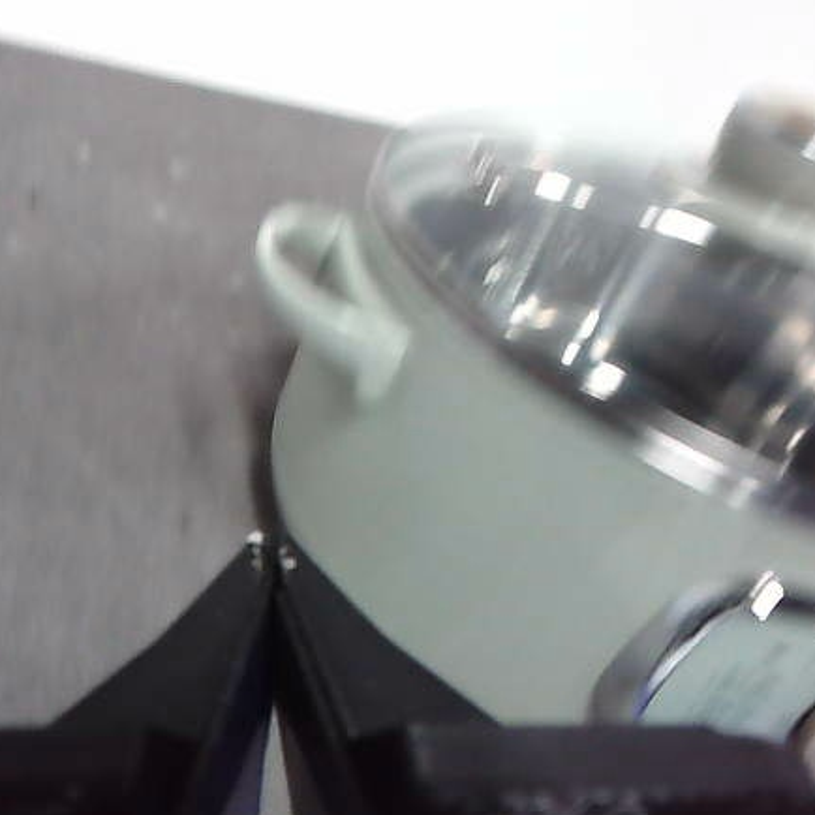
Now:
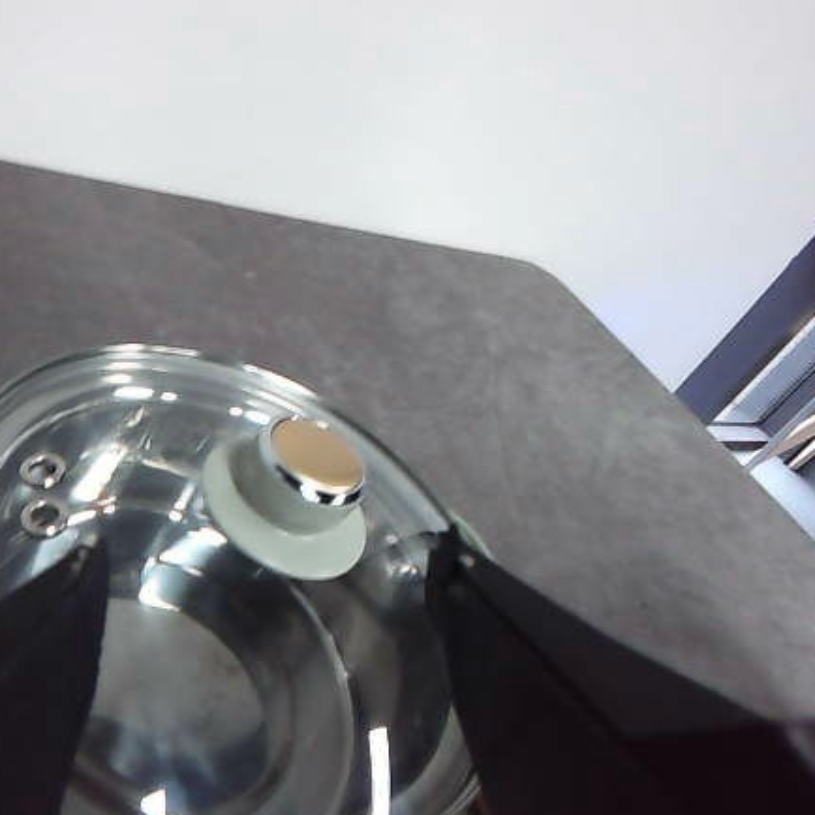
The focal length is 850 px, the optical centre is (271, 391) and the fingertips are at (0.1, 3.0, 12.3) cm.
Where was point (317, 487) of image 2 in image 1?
out of view
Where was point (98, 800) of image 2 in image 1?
[593, 422]
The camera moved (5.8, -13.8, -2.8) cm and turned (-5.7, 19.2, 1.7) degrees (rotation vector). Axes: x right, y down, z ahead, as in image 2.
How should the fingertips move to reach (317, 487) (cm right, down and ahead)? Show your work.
In image 1: out of view, so can't triangulate
Depth by eye ≈ 30.5 cm
Right of the camera = (x − centre x) × depth / focal length = (317 − 271) × 30.5 / 850 = 1.7 cm
Down from the camera = (y − centre y) × depth / focal length = (487 − 391) × 30.5 / 850 = 3.4 cm
From the fingertips = (right, down, depth) − fingertips = (1.7, 3.4, 30.5) − (0.1, 3.0, 12.3) = (1.6, 0.4, 18.2) cm
If I closed now, would that point be between the fingertips? no
